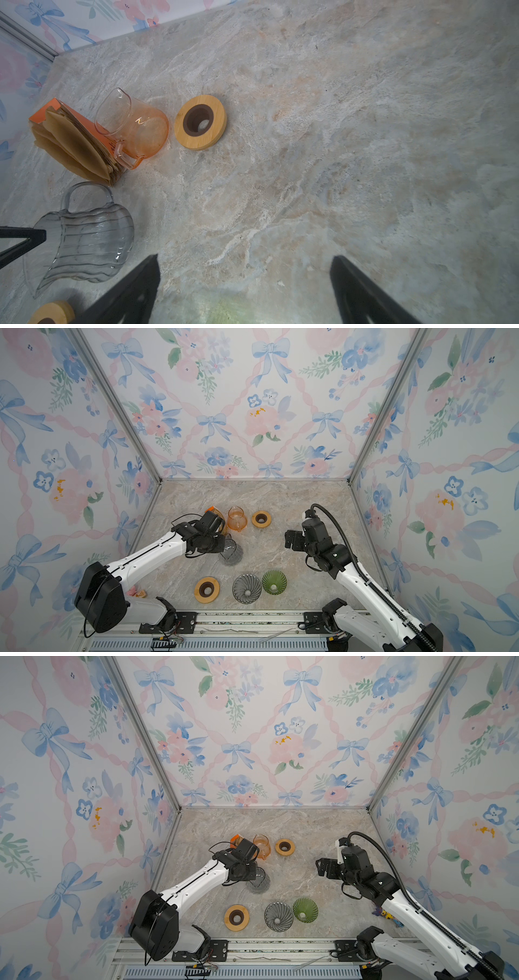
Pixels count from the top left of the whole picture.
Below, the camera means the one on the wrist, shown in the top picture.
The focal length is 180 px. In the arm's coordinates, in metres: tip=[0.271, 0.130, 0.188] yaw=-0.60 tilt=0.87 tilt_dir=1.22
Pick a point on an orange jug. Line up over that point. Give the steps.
Orange jug: at (146, 131)
Spot straight below the gripper: (279, 246)
Gap right in the picture ≈ -0.264 m
Gap up in the picture ≈ 0.210 m
Picture right, in the arm's axes = (cos(yaw), sin(yaw)) = (cos(-0.60), sin(-0.60)) = (0.825, -0.565)
Picture up, in the arm's axes = (-sin(yaw), cos(yaw)) = (0.565, 0.825)
Move = gap right × picture right + gap up × picture up = -0.264 × (0.825, -0.565) + 0.210 × (0.565, 0.825) = (-0.099, 0.322) m
Target = tip + move = (0.271, 0.130) + (-0.099, 0.322) = (0.172, 0.452) m
Length of the move = √((-0.099)² + 0.322²) = 0.337 m
Already lined up (within 0.02 m)? 0.337 ≥ 0.02, so no
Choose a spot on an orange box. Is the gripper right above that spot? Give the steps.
Orange box: at (47, 111)
Spot straight below the gripper: (279, 246)
Gap right in the picture ≈ -0.347 m
Gap up in the picture ≈ 0.196 m
Picture right, in the arm's axes = (cos(yaw), sin(yaw)) = (cos(-0.60), sin(-0.60)) = (0.825, -0.565)
Picture up, in the arm's axes = (-sin(yaw), cos(yaw)) = (0.565, 0.825)
Move = gap right × picture right + gap up × picture up = -0.347 × (0.825, -0.565) + 0.196 × (0.565, 0.825) = (-0.176, 0.358) m
Target = tip + move = (0.271, 0.130) + (-0.176, 0.358) = (0.095, 0.488) m
Length of the move = √((-0.176)² + 0.358²) = 0.399 m
Lined up (within 0.02 m)? 0.399 ≥ 0.02, so no
